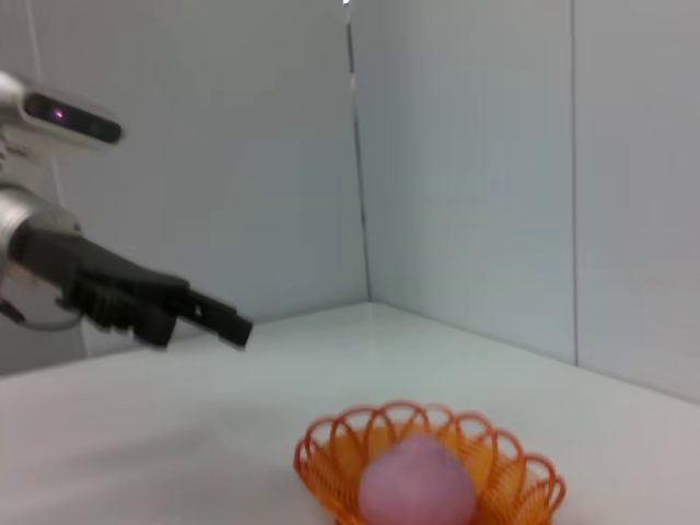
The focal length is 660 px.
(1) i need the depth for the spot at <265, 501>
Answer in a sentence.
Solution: The depth is 19.5 inches.
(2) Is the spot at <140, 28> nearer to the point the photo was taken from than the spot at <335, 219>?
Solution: Yep
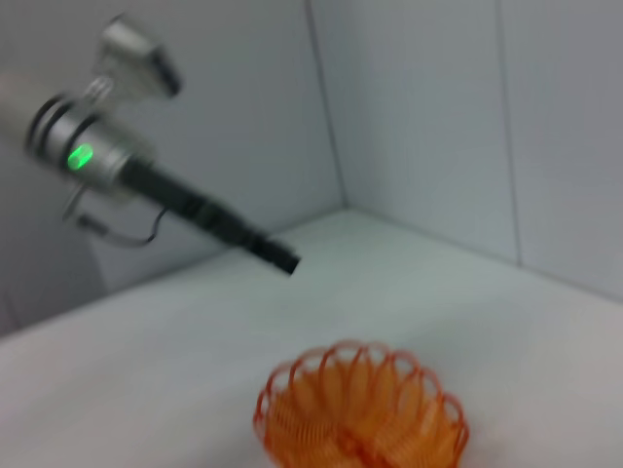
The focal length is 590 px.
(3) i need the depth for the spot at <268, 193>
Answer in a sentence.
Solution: The depth is 39.8 inches.
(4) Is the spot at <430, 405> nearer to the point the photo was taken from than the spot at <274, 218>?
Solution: Yep
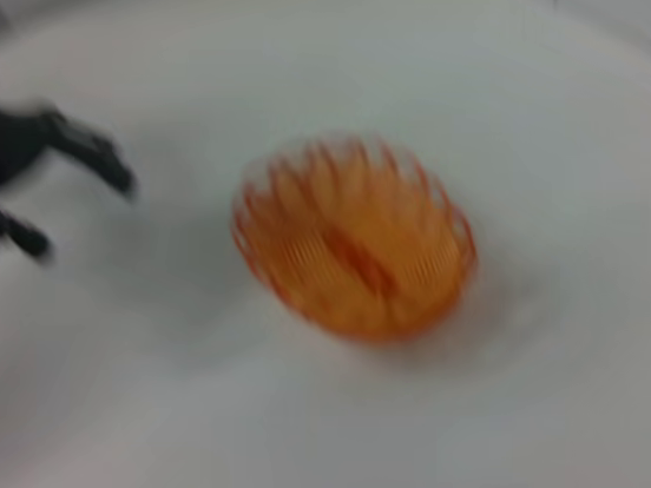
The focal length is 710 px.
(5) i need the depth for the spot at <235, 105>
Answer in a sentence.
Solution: The depth is 25.0 inches.
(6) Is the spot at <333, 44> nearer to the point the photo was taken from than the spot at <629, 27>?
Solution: Nope
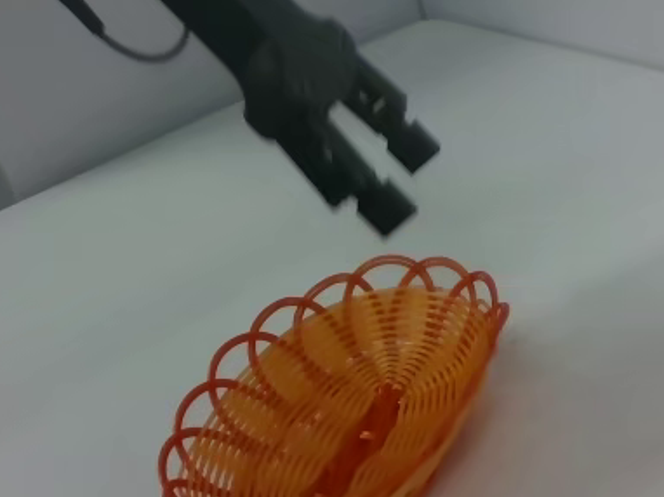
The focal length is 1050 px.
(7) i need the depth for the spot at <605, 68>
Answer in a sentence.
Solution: The depth is 30.9 inches.
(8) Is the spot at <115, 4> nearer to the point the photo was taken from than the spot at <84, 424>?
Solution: Nope
